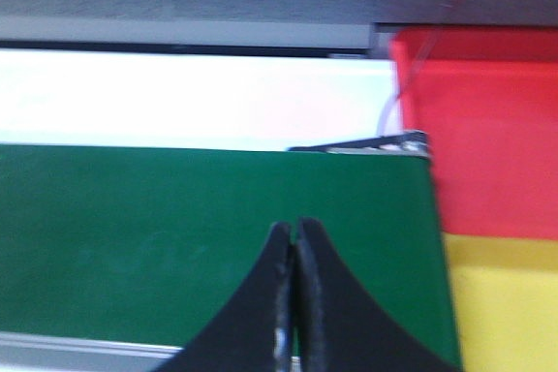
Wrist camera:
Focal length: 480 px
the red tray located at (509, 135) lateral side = Right
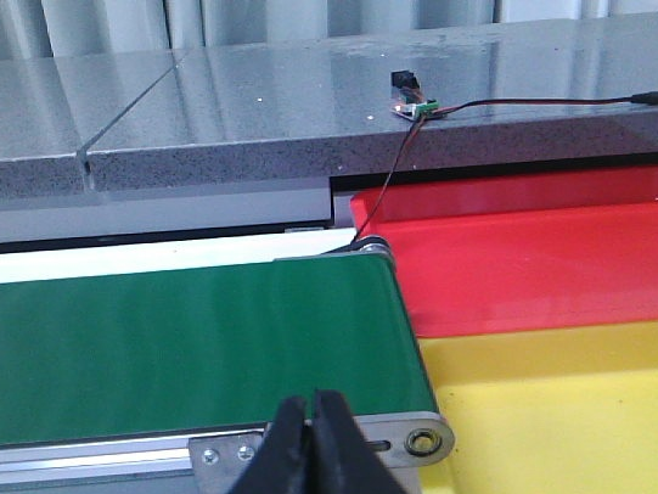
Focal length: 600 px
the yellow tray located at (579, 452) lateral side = Right
